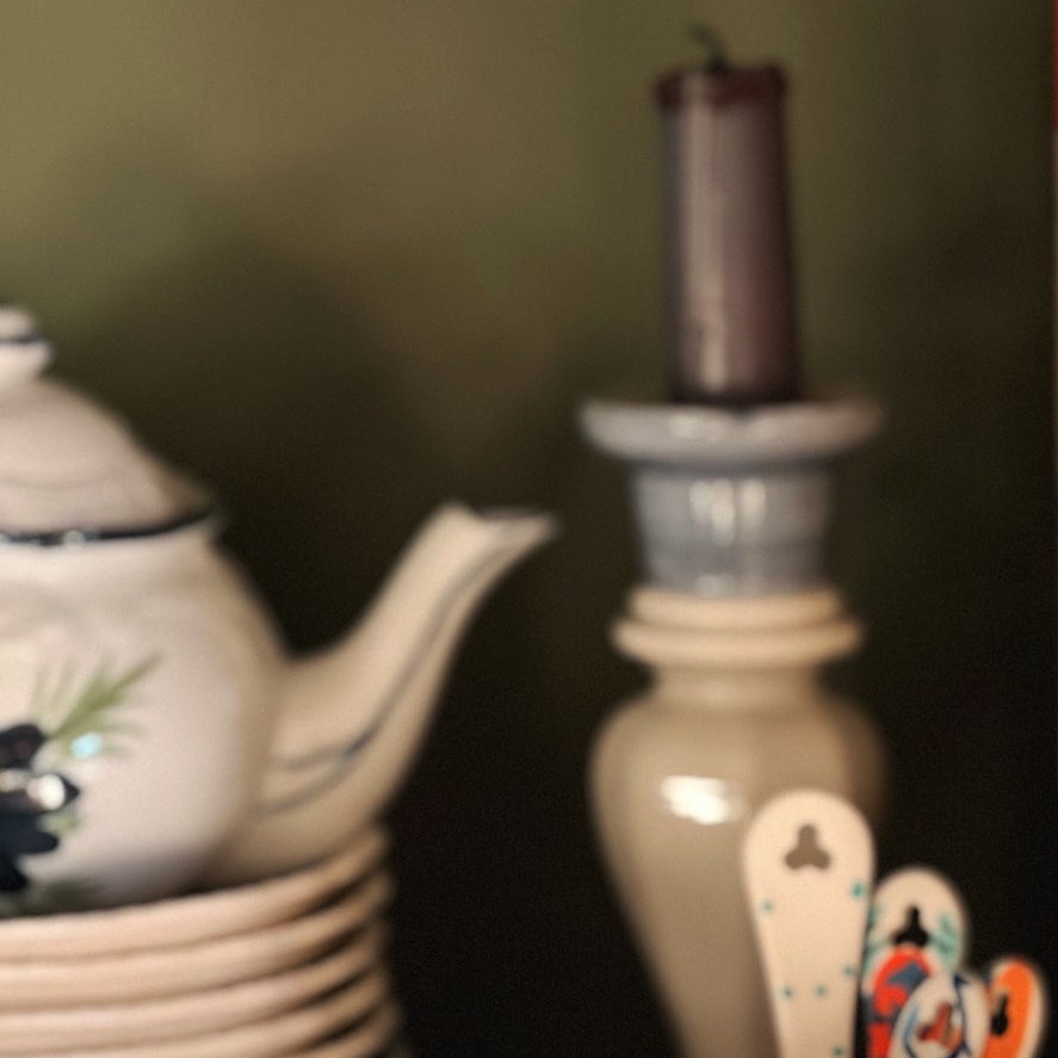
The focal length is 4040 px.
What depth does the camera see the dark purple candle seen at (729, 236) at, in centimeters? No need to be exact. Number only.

68

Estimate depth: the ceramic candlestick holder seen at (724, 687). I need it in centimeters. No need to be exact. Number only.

68

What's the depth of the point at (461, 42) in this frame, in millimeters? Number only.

735

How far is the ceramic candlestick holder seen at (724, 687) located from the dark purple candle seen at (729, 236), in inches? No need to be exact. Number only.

3

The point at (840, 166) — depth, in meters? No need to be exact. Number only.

0.74

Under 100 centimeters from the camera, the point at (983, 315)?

Yep.

